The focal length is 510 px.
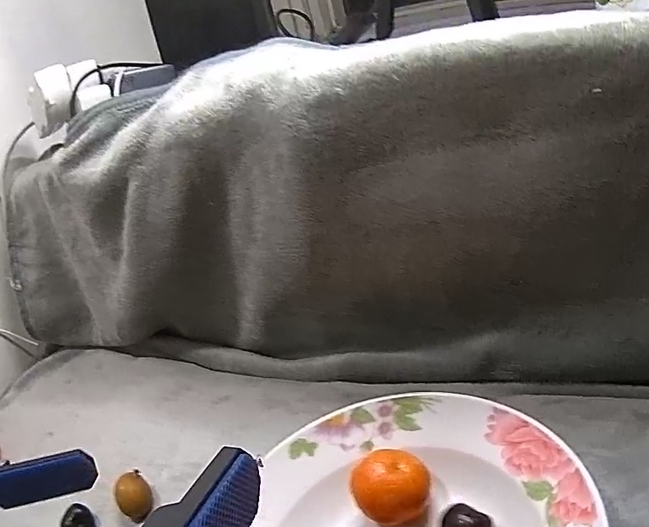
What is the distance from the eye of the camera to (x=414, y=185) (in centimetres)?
24.0

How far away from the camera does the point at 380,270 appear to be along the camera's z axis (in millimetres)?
276

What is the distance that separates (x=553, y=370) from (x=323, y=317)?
145 mm

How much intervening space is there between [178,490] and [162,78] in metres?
0.331

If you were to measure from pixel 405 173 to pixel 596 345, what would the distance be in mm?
136

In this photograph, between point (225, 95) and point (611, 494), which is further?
point (225, 95)

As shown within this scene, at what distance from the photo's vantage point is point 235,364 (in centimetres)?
38.8

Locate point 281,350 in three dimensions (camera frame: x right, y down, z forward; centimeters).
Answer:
(-3.2, 6.3, 37.0)

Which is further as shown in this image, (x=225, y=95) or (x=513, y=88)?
(x=225, y=95)

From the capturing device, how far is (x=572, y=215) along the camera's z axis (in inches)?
8.26

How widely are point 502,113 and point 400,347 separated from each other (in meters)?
0.163

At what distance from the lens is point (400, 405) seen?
249mm

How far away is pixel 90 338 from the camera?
49.7 cm

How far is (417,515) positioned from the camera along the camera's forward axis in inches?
8.08

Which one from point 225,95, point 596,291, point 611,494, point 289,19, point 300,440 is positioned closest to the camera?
point 611,494

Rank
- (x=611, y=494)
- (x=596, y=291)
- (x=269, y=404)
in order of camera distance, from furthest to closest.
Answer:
(x=269, y=404) → (x=596, y=291) → (x=611, y=494)

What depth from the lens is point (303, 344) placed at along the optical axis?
352 mm

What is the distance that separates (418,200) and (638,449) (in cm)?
16.6

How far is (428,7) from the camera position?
94.3 cm

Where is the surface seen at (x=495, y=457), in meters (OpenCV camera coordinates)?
(0.076, 0.089, 0.211)

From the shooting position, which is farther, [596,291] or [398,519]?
[596,291]

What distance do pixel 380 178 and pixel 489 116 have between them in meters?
0.062

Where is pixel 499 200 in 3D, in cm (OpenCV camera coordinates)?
(8.0, -3.0, 22.4)
